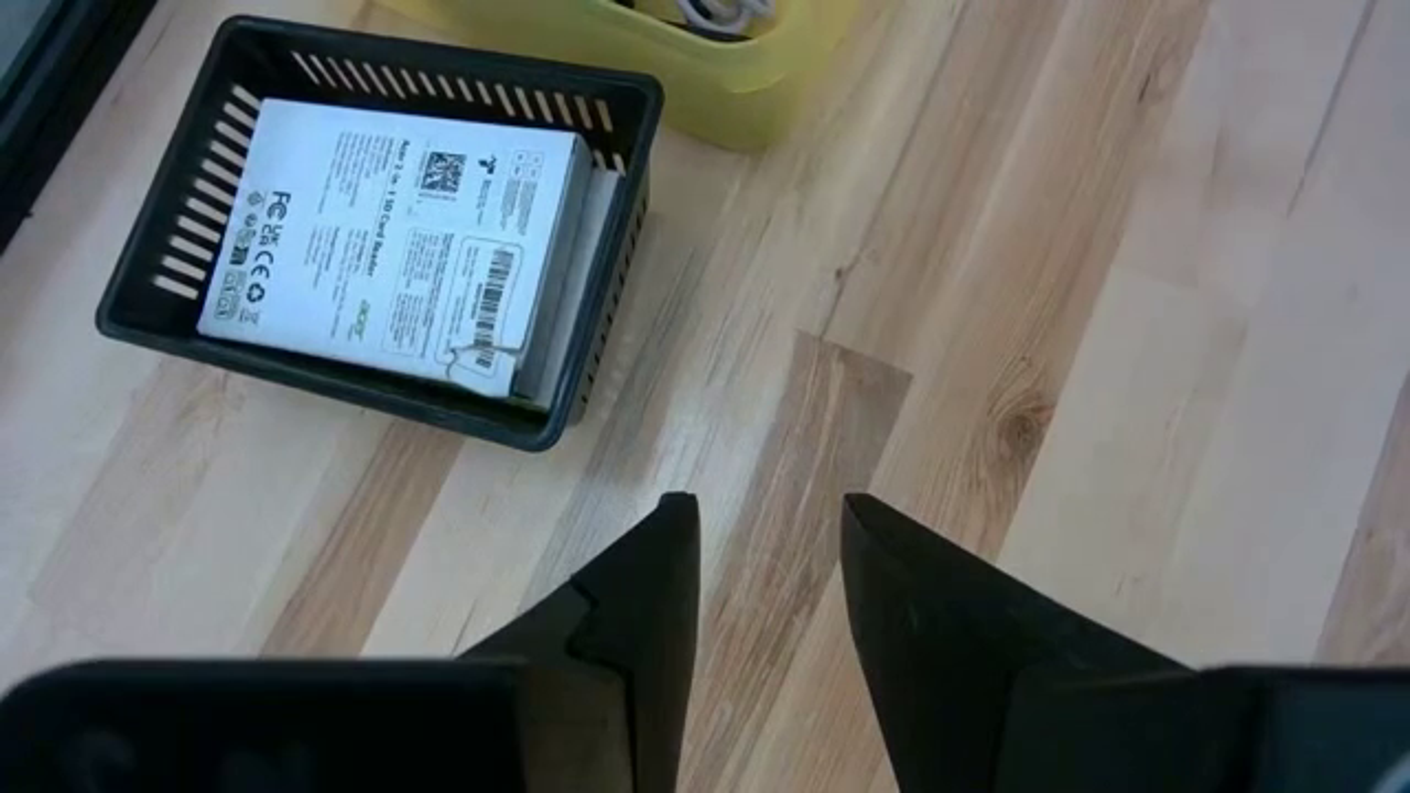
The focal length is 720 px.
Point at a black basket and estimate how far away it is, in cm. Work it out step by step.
Pixel: (276, 58)
Opposite edges: (334, 398), (430, 45)
Apparent span = √((430 − 334)² + (398 − 45)²) = 366 px
Physical span ≈ 11.4 cm
Depth = focal length × physical span / apparent span = 720 × 11.4 / 366 = 22.4 cm
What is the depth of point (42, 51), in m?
0.296
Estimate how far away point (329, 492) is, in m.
0.251
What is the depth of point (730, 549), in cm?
22.8
